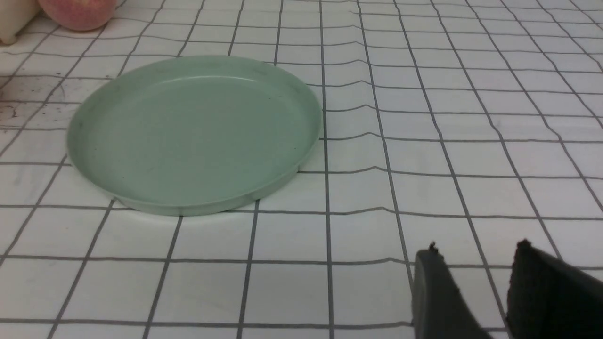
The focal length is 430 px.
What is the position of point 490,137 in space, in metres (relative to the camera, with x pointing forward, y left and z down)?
(0.349, -0.146, -0.033)

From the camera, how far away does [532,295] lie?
0.10 meters

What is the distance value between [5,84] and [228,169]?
0.806ft

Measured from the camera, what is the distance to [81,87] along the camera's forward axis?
39.0cm

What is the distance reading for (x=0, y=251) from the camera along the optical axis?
0.840 feet

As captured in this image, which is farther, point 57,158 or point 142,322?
point 57,158

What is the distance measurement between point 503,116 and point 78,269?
1.121 feet

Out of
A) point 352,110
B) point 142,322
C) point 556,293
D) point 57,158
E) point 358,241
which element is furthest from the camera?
point 352,110

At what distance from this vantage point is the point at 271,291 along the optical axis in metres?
0.24

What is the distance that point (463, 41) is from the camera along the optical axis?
47.1 centimetres

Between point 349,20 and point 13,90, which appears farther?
point 349,20

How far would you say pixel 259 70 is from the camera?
0.39 meters

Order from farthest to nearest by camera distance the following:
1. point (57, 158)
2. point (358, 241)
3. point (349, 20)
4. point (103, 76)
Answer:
point (349, 20), point (103, 76), point (57, 158), point (358, 241)

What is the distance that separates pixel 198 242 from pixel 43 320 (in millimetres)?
89

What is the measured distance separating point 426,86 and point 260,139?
0.567 feet

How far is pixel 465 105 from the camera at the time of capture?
1.249 ft

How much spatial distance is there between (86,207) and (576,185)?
13.39 inches

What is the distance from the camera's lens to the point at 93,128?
1.085 ft

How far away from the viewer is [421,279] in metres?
0.10

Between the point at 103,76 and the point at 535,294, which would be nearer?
the point at 535,294

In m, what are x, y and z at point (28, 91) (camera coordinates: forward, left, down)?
(0.381, 0.250, -0.076)

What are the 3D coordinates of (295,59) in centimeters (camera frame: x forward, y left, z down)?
(43.5, 1.5, -12.0)

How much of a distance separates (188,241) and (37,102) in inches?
8.57
